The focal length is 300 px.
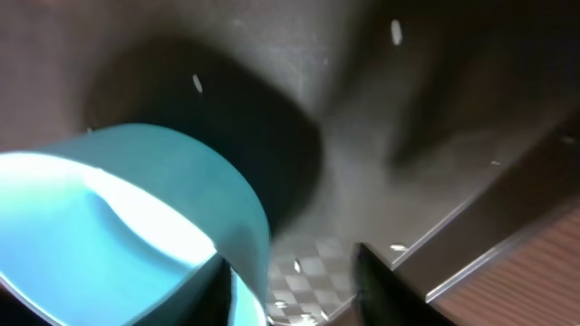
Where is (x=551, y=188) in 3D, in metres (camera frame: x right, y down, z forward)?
(0.093, 0.010, 0.102)

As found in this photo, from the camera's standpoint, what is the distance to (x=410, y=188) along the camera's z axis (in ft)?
0.373

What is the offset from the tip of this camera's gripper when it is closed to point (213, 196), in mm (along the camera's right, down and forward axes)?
(-24, -23, 3)

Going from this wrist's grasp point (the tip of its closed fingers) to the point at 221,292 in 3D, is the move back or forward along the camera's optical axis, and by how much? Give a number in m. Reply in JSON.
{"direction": "back", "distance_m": 0.019}

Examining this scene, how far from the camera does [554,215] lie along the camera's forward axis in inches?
4.24

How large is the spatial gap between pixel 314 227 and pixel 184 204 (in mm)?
68

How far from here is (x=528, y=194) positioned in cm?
10.5

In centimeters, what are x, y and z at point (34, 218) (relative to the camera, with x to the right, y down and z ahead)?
(-10.3, 2.3, 11.8)

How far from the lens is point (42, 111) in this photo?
0.136 metres

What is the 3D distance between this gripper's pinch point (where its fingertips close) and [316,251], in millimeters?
51

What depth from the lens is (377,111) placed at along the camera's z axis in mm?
101

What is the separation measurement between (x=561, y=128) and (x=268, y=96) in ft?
0.311

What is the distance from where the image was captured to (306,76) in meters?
0.100

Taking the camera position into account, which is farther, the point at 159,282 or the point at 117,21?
the point at 159,282

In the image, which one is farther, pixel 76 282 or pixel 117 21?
pixel 76 282

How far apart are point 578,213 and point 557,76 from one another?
0.057m

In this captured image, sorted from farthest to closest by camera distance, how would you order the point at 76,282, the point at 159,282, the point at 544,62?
the point at 159,282 → the point at 76,282 → the point at 544,62

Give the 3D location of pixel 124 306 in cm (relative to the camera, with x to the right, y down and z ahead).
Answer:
(-7.9, 7.1, 14.2)

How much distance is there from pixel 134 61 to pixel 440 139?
0.380ft

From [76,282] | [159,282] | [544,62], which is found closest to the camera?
[544,62]

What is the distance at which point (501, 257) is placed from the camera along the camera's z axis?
0.125 meters

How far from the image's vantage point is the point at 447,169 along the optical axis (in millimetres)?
106

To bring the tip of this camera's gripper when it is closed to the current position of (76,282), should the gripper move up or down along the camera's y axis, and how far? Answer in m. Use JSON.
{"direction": "down", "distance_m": 0.021}

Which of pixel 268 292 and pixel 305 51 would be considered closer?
pixel 305 51

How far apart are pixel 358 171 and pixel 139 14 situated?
9.8cm

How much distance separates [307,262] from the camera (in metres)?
0.148

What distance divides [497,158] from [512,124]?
1.2cm
